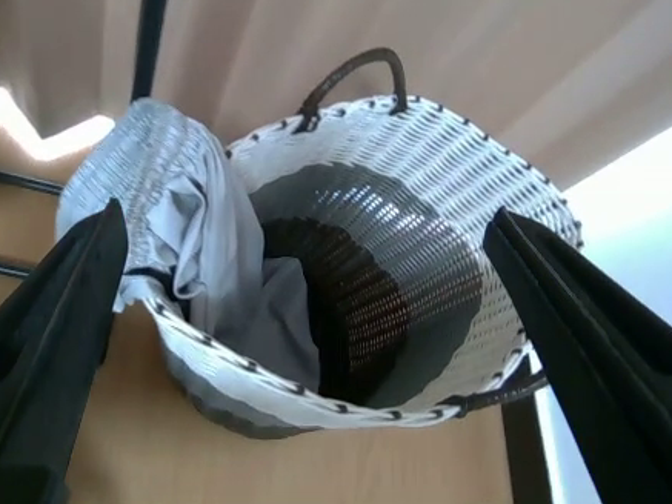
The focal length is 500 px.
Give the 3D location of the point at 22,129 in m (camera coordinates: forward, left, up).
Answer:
(0.796, 0.538, 0.211)

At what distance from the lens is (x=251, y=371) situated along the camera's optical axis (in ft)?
1.28

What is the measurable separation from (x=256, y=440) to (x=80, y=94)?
26.14 inches

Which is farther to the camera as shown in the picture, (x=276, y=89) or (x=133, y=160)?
(x=276, y=89)

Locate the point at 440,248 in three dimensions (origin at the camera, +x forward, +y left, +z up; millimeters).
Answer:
(797, -159, 6)

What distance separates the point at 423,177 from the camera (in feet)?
2.43

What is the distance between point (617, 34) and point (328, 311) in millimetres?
600

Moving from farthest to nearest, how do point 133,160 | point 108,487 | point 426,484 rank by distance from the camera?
point 426,484, point 108,487, point 133,160

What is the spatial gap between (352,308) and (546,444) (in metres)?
0.45

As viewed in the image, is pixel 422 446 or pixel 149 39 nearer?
pixel 149 39

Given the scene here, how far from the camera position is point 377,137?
67.7cm

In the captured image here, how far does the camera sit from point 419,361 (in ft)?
2.38

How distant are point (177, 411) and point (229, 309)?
30.6 cm

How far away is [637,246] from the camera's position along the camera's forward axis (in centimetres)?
92.3

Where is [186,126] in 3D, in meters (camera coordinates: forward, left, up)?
(0.372, 0.114, 0.096)

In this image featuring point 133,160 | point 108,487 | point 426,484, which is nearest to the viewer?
point 133,160

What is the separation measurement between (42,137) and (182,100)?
25.2 centimetres

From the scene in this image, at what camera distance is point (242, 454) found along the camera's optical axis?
0.80 metres

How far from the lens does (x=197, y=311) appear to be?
0.47 m

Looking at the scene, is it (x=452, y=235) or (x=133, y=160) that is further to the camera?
(x=452, y=235)

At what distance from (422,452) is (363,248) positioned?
396mm

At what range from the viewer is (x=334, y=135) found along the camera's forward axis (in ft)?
2.06

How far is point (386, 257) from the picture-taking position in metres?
0.86
